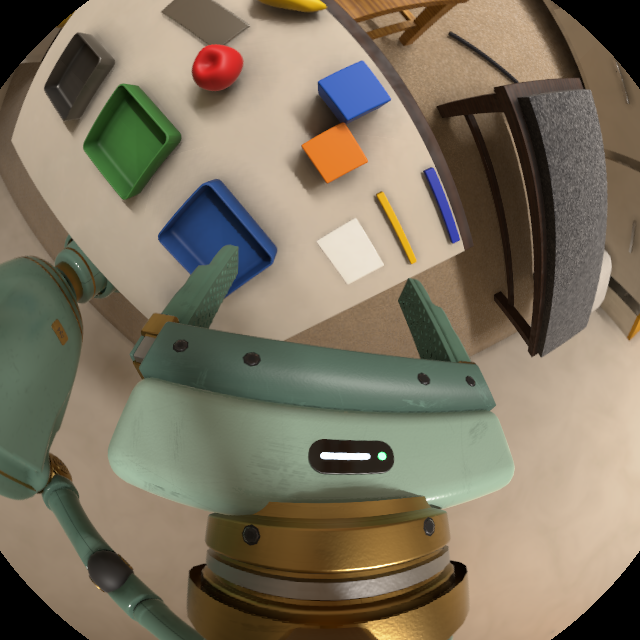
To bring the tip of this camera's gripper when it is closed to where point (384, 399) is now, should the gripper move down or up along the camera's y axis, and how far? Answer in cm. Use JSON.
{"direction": "down", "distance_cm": 5.1}

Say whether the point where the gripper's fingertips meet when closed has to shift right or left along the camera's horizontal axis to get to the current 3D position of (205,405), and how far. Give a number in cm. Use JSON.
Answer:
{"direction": "left", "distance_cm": 2.8}

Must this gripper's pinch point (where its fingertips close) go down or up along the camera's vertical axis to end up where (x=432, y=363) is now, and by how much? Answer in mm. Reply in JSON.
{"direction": "down", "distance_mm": 44}

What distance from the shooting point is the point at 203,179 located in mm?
234

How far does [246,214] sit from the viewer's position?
257 millimetres

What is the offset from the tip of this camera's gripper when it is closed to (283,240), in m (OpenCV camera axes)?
(-0.050, -0.073, 0.144)

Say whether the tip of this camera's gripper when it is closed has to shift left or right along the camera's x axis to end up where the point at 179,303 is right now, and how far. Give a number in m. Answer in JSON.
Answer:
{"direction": "left", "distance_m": 0.061}

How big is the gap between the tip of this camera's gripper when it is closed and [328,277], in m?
0.183

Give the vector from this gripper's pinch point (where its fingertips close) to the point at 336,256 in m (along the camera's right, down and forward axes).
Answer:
(0.019, -0.054, 0.156)

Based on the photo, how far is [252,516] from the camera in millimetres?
32

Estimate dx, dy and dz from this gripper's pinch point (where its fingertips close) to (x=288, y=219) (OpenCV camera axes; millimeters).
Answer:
(-42, -95, 126)

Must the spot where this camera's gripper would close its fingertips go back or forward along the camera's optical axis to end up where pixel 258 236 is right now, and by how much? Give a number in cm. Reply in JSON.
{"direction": "forward", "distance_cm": 11.1}

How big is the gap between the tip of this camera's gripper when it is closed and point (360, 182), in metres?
0.168

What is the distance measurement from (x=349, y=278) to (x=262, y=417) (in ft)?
0.971

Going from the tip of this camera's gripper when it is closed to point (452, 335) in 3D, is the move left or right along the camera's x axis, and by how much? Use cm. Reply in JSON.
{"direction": "right", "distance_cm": 6.5}

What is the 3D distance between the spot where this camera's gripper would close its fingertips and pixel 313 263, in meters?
0.173

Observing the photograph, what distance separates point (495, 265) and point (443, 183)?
1238 mm

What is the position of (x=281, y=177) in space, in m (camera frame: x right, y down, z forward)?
(-0.045, -0.166, 0.240)

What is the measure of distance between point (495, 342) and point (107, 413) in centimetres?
296.6

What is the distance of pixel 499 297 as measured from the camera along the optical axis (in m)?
1.192
